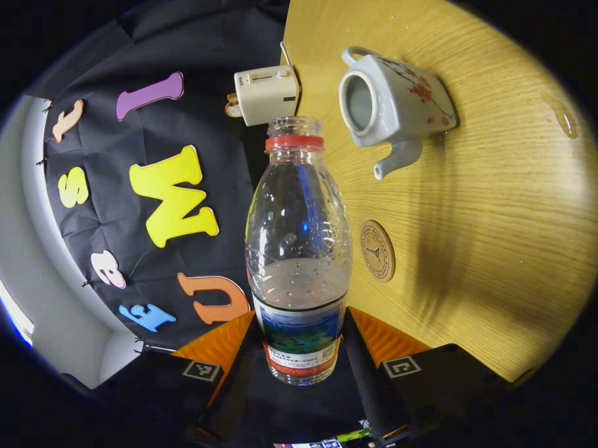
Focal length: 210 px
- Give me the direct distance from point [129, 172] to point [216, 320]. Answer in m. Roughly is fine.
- ~0.77 meters
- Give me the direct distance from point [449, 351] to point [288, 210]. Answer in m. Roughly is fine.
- ~0.11 meters
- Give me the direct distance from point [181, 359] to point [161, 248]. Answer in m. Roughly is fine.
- ~0.77 meters
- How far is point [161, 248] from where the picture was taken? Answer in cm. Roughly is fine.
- I'd say 67 centimeters.
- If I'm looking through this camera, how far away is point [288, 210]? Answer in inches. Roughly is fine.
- 4 inches from the camera.
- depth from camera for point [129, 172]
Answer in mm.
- Depth: 577 millimeters.
